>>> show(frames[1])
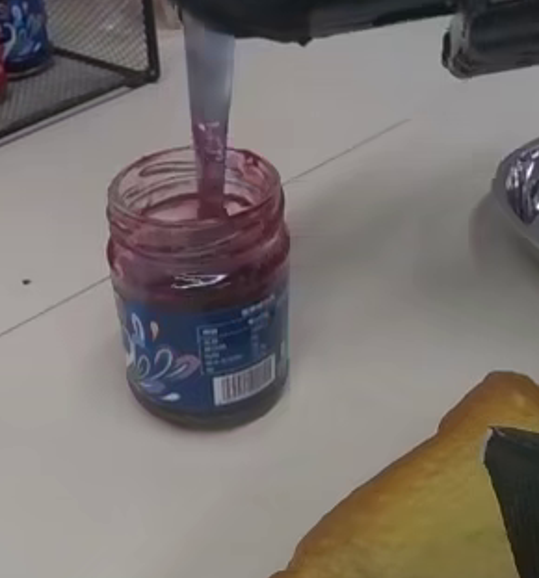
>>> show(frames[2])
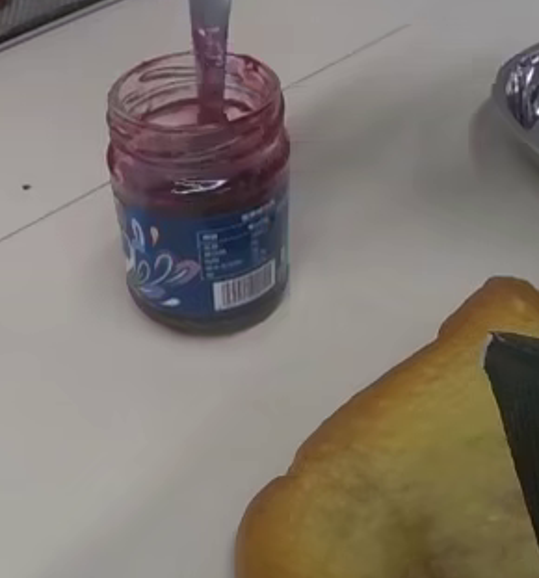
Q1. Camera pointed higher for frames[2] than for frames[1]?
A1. No.

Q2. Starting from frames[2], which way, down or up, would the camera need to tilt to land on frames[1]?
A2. Up.

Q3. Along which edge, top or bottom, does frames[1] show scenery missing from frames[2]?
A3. Top.

